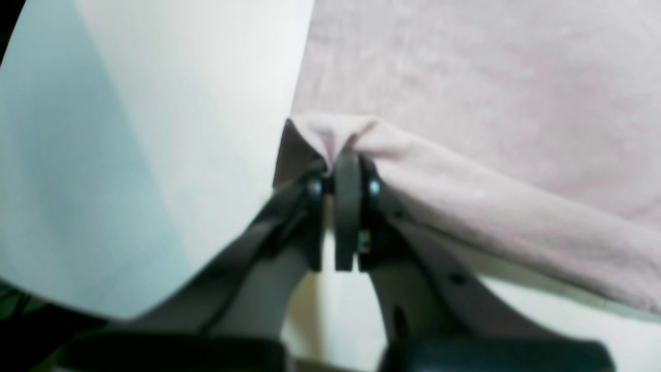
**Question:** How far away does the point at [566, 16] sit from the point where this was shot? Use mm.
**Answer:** 180 mm

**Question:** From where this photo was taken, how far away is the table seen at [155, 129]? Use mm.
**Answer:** 169 mm

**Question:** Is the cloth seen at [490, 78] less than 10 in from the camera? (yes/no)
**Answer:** yes

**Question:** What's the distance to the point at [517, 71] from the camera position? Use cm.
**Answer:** 18.0 cm

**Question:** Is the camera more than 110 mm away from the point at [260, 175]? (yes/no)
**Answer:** yes

